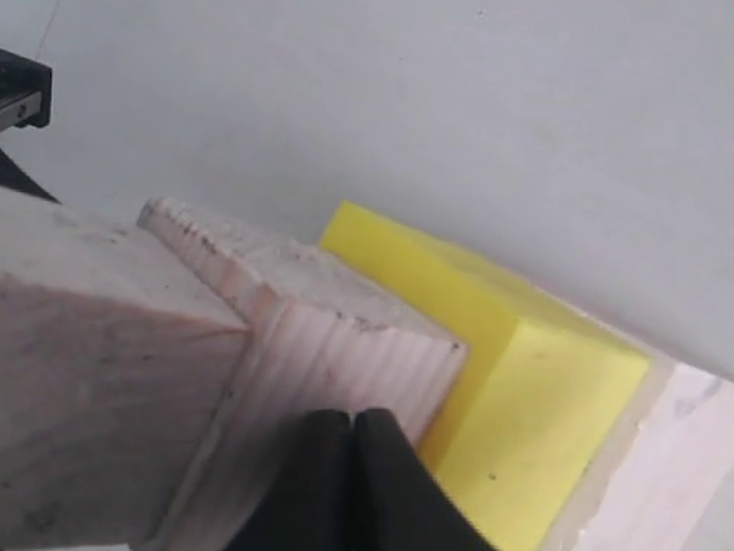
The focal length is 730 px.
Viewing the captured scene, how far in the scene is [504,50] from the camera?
33.0 cm

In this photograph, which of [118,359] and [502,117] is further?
[502,117]

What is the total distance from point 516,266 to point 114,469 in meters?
0.22

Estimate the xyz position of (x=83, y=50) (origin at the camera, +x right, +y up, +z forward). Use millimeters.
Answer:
(-255, 202, 647)

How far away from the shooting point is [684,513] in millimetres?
219

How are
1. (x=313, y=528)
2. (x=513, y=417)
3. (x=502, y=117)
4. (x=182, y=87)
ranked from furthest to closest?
(x=182, y=87), (x=502, y=117), (x=513, y=417), (x=313, y=528)

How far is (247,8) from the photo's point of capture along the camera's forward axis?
0.48m

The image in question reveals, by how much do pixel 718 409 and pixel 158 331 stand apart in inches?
6.48

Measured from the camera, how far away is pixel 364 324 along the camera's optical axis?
0.12 metres

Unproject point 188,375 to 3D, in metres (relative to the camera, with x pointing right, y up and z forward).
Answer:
(-0.025, -0.014, 0.101)

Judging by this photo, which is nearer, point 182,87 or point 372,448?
point 372,448

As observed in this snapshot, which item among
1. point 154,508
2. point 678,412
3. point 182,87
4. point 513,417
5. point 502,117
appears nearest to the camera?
point 154,508

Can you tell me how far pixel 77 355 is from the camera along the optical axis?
8.9 centimetres

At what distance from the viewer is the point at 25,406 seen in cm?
8.7

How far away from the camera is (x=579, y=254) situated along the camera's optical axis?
11.09 inches

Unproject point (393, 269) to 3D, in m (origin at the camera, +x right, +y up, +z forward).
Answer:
(0.006, 0.001, 0.157)

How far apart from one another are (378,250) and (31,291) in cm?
9.0

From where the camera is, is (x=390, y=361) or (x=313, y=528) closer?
(x=313, y=528)

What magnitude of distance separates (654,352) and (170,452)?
4.77 inches

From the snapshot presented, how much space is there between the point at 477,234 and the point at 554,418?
0.549 ft

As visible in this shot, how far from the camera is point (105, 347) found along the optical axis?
91 millimetres

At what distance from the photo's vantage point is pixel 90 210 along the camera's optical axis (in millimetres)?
567

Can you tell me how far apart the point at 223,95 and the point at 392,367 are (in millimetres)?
390
